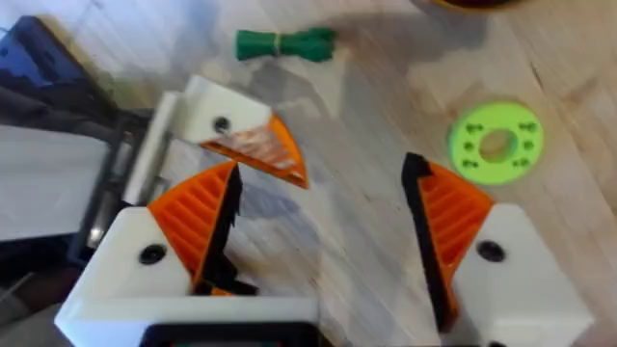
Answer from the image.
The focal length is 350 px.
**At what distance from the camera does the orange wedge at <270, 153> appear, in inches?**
9.1 inches

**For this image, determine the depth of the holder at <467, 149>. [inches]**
14.6 inches

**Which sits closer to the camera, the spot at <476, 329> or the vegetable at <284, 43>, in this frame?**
the spot at <476, 329>

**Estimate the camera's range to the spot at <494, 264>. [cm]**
11.0 centimeters

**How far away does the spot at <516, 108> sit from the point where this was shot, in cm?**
34.9 centimeters

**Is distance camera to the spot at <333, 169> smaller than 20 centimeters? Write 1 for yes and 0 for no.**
0

